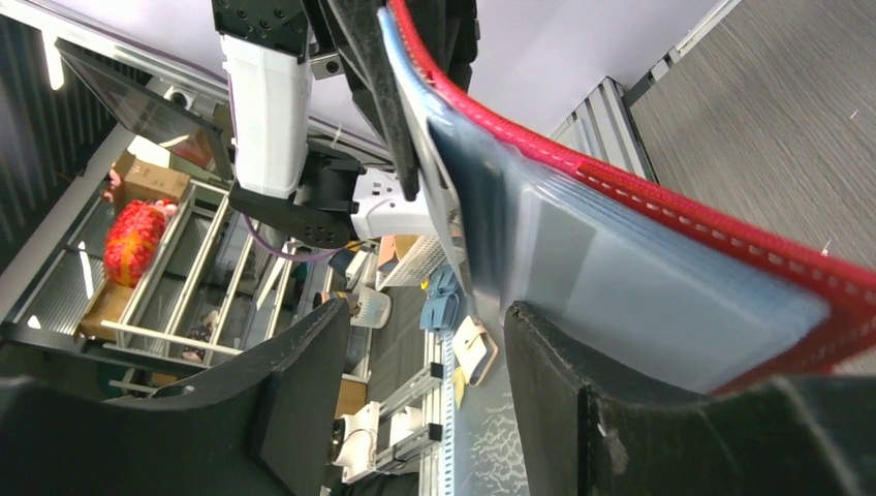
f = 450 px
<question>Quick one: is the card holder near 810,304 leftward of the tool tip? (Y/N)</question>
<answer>N.</answer>
